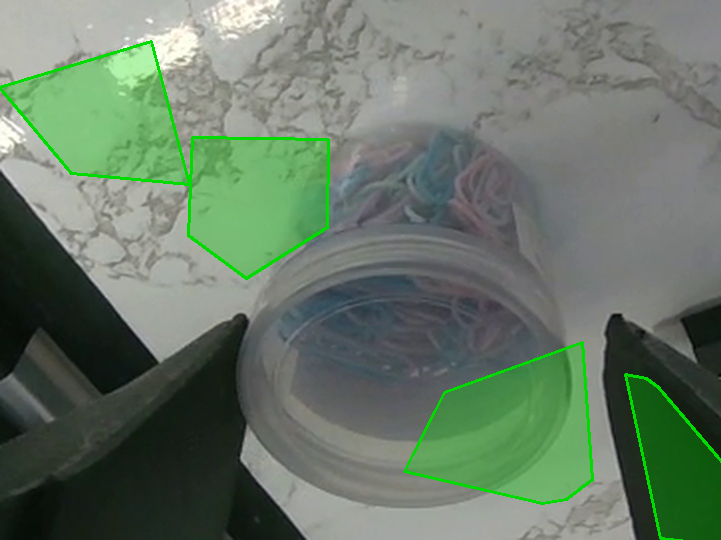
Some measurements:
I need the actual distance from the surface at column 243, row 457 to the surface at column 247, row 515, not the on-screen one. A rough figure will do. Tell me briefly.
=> Estimated: 3 centimeters.
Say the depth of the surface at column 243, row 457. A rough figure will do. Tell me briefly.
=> Close to 23 centimeters.
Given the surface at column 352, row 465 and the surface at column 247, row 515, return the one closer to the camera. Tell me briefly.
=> That would be the surface at column 352, row 465.
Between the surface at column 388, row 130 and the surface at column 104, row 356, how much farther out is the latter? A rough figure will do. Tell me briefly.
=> That's about 6 centimeters.
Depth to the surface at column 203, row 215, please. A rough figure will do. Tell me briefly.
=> 18 centimeters or so.
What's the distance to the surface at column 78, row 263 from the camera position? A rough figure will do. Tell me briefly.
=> Estimated at 20 centimeters.
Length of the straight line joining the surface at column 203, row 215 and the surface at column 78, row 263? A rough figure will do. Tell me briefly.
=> Best guess: 4 centimeters.
